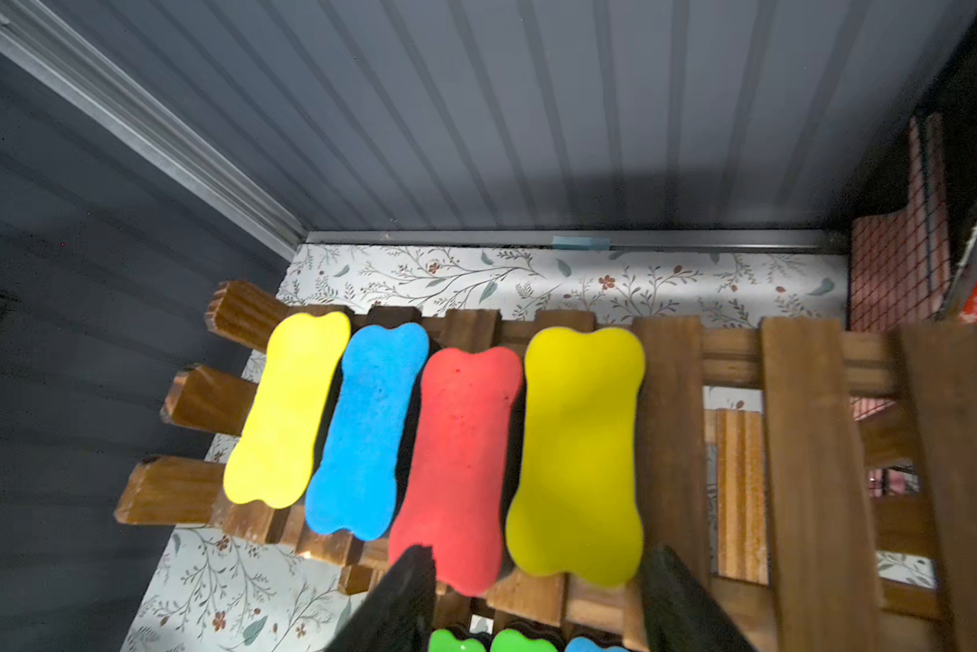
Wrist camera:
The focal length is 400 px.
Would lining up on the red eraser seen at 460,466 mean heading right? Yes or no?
no

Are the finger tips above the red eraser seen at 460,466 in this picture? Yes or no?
no

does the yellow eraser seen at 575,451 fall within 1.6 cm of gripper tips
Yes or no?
no

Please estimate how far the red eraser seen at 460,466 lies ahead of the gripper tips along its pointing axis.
roughly 3.3 cm

